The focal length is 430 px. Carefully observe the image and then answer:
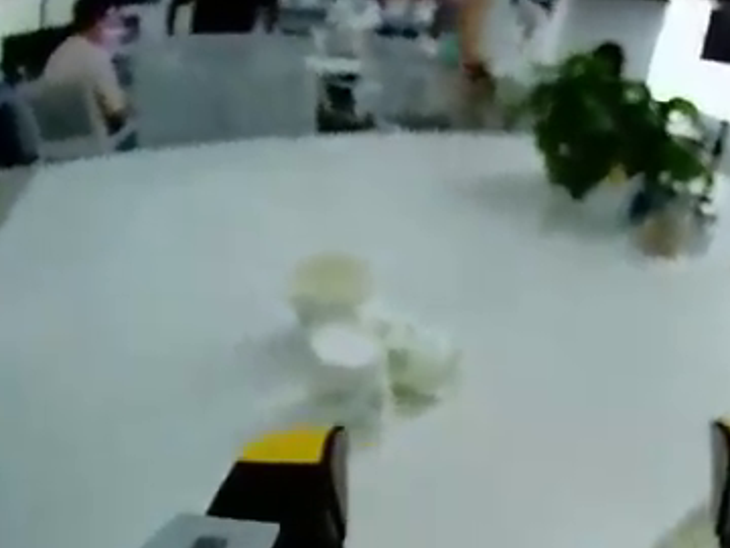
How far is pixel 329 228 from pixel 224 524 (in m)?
0.570

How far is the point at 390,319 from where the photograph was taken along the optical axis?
353mm

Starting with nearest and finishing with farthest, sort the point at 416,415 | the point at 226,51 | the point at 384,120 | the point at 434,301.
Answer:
the point at 416,415
the point at 434,301
the point at 226,51
the point at 384,120

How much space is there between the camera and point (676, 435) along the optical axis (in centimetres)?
29.7

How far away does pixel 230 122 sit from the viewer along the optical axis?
1006 mm

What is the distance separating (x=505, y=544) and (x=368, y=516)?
0.306ft

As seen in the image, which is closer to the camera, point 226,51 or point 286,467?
point 286,467

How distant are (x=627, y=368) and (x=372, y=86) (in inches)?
99.57

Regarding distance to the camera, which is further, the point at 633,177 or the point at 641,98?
the point at 633,177

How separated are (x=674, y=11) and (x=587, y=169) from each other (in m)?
5.532

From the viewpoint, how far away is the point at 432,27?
451.3 centimetres

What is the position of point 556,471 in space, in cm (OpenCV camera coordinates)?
(13.5, 15.7, 28.6)

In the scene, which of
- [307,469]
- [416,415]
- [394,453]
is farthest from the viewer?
[416,415]

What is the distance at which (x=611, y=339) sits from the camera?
426 mm

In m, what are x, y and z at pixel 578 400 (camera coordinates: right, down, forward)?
(0.188, 0.121, 0.350)

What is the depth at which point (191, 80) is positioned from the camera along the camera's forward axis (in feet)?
3.031

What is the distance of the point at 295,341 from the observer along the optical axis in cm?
41.8

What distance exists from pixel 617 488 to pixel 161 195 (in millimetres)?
767

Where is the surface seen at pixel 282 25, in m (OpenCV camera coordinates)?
(-1.104, -2.582, 4.131)

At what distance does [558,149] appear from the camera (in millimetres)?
665

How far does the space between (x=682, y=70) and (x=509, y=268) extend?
544.0 cm

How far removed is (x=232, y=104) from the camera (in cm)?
99.3

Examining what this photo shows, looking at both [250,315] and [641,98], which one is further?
[641,98]
